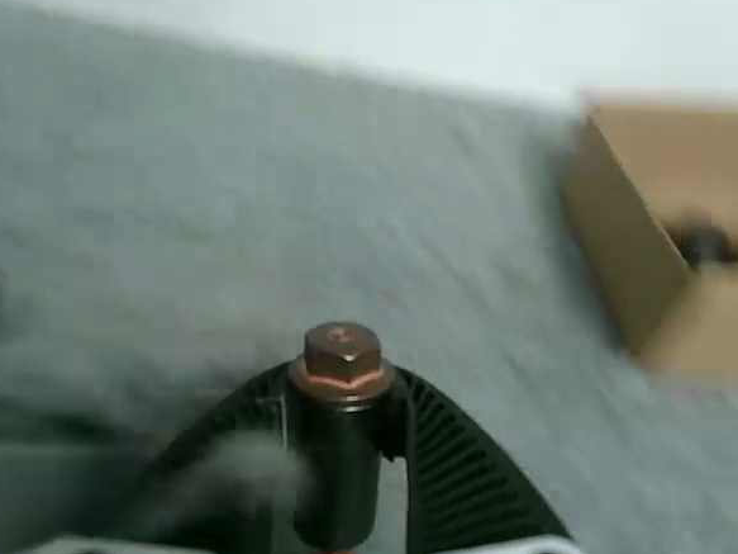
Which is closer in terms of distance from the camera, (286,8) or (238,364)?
(238,364)

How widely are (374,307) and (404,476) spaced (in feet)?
0.25

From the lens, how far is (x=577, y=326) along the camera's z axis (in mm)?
235

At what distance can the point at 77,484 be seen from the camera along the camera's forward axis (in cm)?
16.8

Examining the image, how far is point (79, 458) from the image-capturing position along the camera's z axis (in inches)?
6.85

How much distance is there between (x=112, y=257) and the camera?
24.6 cm

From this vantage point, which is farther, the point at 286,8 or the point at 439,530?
the point at 286,8

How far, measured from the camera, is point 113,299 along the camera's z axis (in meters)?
0.23

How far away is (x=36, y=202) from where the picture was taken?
0.898ft

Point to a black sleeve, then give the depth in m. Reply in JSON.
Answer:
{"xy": [333, 470], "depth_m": 0.112}

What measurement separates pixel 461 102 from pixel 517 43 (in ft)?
0.18

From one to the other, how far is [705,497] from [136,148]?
31.2 cm

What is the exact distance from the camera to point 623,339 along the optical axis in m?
0.22

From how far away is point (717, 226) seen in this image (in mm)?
294

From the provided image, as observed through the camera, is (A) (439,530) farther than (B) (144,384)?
No

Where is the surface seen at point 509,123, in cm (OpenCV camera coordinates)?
(9.6, -10.4, 38.8)

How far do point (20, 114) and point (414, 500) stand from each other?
1.187ft

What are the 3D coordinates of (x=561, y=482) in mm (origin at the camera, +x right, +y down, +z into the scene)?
(60, 64, 179)
